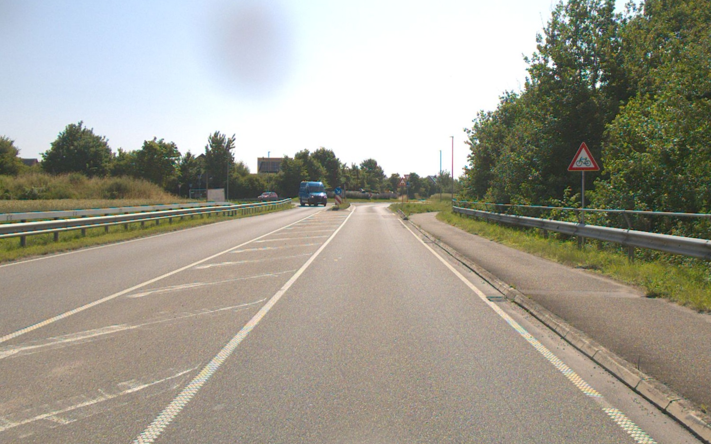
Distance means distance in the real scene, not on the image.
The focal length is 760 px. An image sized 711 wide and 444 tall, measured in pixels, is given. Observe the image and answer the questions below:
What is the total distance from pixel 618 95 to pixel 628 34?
3.56 meters

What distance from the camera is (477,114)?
49.9 metres

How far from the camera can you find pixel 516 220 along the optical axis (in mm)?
28249

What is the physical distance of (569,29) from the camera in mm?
33791

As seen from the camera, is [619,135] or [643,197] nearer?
[643,197]

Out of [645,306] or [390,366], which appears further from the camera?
[645,306]

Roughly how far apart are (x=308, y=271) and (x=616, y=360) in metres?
9.11

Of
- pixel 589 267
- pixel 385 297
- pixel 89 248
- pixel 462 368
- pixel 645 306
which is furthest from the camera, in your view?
pixel 89 248

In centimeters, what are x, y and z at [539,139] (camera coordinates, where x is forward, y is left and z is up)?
(3250, -790, 337)

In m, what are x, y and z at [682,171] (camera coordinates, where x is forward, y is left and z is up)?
(17.33, -7.54, 1.11)

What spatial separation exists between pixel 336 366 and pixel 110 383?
1943 millimetres

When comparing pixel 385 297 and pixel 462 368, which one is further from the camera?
pixel 385 297

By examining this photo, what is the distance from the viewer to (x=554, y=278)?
1371 centimetres

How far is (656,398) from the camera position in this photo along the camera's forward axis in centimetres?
576

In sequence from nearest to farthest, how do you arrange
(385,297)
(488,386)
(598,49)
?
(488,386)
(385,297)
(598,49)

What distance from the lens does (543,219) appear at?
23.7m

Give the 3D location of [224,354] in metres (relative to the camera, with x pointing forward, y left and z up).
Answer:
(7.49, 1.26, -1.22)

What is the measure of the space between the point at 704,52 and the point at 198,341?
603 inches

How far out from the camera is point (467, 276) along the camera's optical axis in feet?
48.8

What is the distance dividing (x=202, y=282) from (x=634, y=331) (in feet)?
25.3

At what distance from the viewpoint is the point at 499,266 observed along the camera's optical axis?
1601cm

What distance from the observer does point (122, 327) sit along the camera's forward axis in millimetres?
8913

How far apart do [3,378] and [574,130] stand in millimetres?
26545
